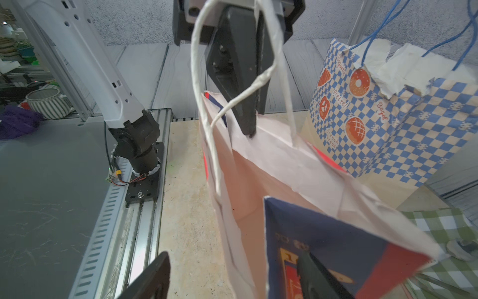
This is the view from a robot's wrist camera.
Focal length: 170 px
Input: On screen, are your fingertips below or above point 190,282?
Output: above
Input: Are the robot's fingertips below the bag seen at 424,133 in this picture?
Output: yes
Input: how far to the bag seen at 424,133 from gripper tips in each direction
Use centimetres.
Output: 29.7 right / 0.4 up / 19.4 forward
